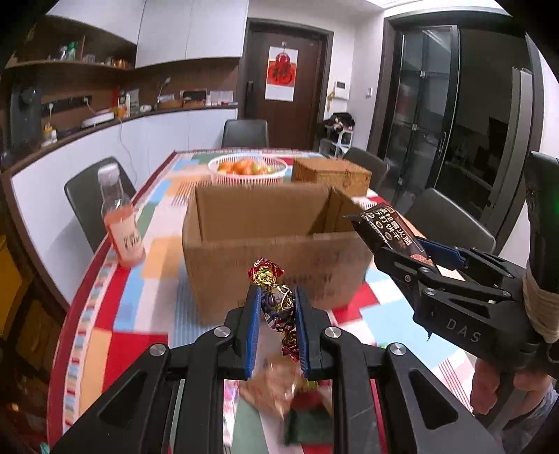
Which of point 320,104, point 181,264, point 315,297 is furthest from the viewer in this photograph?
point 320,104

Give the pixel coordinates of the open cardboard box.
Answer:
(273, 258)

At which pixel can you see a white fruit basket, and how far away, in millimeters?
(248, 169), 602 millimeters

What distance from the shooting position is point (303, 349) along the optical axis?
0.073m

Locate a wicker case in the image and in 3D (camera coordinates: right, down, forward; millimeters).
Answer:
(330, 175), at (164, -192, 626)

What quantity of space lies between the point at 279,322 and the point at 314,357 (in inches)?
1.94

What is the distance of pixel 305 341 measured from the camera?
0.251 feet

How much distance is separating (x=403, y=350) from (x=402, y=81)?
85.92 inches

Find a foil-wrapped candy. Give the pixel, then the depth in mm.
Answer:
(274, 304), 116 mm

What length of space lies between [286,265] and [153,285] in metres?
0.251

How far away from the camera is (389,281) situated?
1.262 ft

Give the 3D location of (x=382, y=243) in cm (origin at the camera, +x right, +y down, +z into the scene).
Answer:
(8.5, 0.5, 16.1)

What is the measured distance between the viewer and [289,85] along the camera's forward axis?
6.622ft

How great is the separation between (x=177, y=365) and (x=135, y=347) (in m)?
0.258

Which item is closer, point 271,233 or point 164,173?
point 271,233

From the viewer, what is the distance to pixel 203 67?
1558mm

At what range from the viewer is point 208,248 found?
196 millimetres

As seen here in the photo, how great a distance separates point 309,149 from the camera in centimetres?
248.1

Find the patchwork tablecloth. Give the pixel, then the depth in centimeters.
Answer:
(147, 314), 27.6 centimeters

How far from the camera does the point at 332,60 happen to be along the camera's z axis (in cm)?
173.9

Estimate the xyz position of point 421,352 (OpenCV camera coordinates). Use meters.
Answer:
(0.234, 0.185, 0.252)

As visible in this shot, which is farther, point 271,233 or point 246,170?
point 246,170
